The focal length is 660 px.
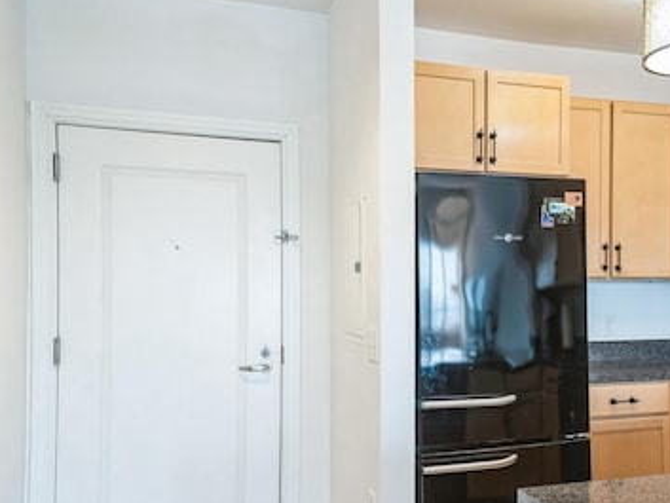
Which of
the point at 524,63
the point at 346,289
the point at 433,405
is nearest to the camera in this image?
the point at 433,405

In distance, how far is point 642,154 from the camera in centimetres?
326

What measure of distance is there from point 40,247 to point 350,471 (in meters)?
1.59

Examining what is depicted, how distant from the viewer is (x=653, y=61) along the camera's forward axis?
1934 millimetres

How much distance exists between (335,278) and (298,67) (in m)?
1.02

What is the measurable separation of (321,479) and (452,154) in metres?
1.64

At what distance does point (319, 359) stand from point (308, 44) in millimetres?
1503

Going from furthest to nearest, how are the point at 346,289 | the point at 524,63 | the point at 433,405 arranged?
the point at 524,63, the point at 346,289, the point at 433,405

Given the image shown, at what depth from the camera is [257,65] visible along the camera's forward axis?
3194mm

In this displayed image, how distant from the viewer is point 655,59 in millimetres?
1922

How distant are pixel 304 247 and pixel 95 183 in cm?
92

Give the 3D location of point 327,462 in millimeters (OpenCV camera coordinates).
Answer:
(-28, 1003, 3143)

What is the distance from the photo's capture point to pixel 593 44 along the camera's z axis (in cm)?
349

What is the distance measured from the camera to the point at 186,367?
307 cm

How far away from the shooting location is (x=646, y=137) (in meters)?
3.27

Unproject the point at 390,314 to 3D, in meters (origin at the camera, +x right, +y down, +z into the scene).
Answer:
(0.20, 0.23, 2.37)

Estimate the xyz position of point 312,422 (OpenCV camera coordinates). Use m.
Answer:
(-0.10, 0.81, 3.14)

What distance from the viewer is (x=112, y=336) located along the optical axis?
9.93 feet

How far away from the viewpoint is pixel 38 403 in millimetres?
2940

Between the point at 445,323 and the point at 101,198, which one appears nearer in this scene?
the point at 445,323

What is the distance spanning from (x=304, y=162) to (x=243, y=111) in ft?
1.16

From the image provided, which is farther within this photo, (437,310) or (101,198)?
(101,198)
